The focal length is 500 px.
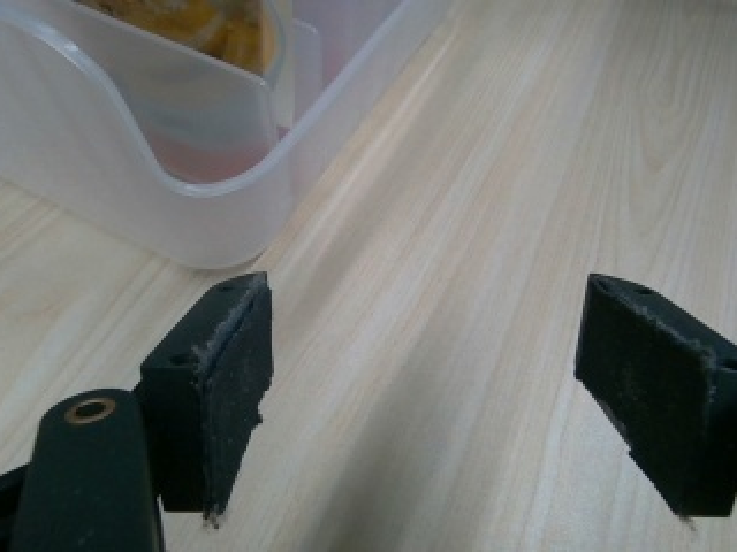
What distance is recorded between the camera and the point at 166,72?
14.2 centimetres

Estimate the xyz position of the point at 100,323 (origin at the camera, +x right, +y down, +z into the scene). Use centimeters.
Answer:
(-8.4, 1.5, 15.8)

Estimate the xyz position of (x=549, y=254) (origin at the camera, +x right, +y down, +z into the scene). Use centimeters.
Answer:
(7.0, -0.8, 19.1)

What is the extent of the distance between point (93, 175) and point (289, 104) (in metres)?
0.060

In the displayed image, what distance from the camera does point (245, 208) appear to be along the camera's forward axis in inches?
5.38

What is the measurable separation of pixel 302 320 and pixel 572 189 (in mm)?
129

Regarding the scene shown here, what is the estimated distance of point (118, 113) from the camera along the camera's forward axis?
0.331 ft

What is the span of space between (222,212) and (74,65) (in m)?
0.048

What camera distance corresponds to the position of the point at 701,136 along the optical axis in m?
0.240

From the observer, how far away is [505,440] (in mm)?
151

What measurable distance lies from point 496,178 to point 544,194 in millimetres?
21

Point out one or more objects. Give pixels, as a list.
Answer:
- orange-printed pouch [206, 24]

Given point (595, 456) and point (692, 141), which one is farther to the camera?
point (692, 141)

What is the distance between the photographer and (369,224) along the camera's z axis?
19.0cm

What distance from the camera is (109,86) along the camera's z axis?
3.80 inches

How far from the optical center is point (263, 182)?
135 millimetres

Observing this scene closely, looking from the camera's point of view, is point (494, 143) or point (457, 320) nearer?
point (457, 320)

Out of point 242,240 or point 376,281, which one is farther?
point 376,281
